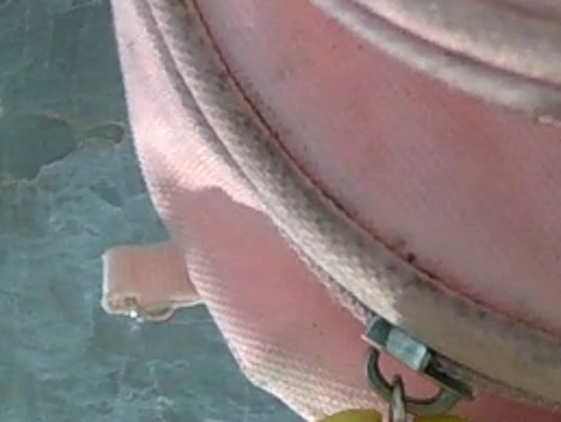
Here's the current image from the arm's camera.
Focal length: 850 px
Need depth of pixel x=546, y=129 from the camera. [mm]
93 millimeters.

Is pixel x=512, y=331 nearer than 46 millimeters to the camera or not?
No.

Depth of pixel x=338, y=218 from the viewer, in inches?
4.2 inches.

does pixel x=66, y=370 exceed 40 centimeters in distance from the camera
No.

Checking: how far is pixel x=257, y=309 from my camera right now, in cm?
12.4 centimeters.

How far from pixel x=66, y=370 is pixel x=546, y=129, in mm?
147 millimeters.

